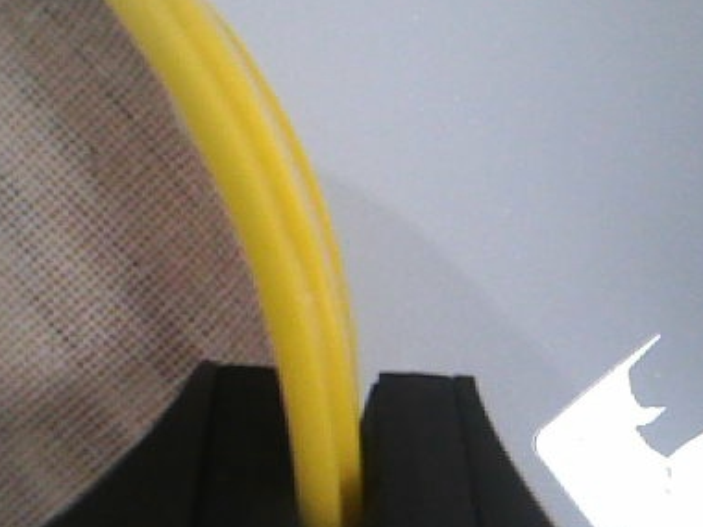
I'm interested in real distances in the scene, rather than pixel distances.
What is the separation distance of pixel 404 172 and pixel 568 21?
0.073 m

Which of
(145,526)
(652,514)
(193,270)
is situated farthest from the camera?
(652,514)

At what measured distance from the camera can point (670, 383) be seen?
0.898ft

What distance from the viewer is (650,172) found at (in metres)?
0.282

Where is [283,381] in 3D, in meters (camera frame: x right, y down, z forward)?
(-0.007, 0.012, 0.094)

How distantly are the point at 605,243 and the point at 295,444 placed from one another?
20.3 cm

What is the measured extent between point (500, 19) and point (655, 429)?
13.3cm

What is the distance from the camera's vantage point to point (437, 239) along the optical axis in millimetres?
273

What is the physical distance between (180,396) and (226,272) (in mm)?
47

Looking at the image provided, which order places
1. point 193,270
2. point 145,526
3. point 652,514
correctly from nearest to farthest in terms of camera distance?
1. point 145,526
2. point 193,270
3. point 652,514

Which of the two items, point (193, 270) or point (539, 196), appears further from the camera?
point (539, 196)

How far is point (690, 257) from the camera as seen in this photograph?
28.0 cm

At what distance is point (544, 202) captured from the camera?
10.93 inches

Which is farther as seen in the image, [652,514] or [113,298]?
[652,514]

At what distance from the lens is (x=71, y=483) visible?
15.3 cm

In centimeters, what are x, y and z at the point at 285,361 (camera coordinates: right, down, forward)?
(-0.7, 1.0, 9.4)

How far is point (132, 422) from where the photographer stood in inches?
6.02

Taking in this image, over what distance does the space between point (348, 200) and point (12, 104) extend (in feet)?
0.445

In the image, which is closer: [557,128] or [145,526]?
[145,526]

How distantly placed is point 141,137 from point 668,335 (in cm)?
18.7

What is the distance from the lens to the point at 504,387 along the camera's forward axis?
0.882 ft

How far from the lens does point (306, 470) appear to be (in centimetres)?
9.2

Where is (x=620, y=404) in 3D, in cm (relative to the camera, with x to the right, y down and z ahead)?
(7.9, 4.1, 27.1)
